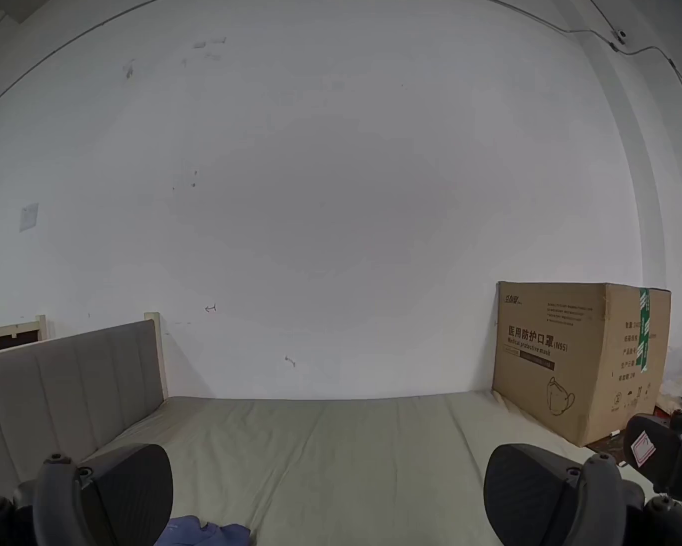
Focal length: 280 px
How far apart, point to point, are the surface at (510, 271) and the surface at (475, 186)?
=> Approximately 42.0 cm
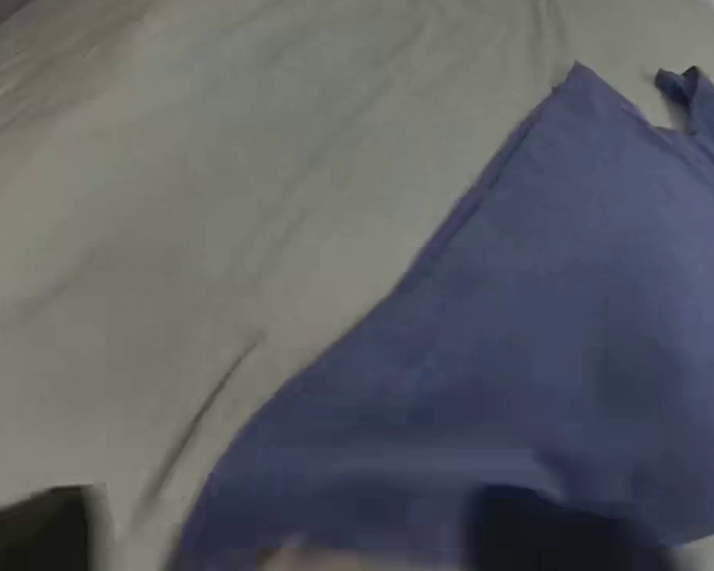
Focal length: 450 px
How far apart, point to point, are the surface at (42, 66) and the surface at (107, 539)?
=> Approximately 34.9 cm
